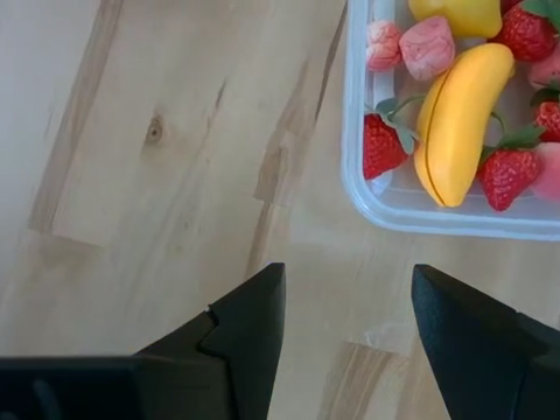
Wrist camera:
Question: Distance of the banana located at (461, 98) from the lens (cm)? Number only.
Answer: 19.4

Question: Need to know how long the banana located at (461, 98) is before moving on. Give it in cm. Number only.
Answer: 8.5

Question: I'd like to know the width of the banana located at (461, 98). Give it in cm. Number only.
Answer: 3.6

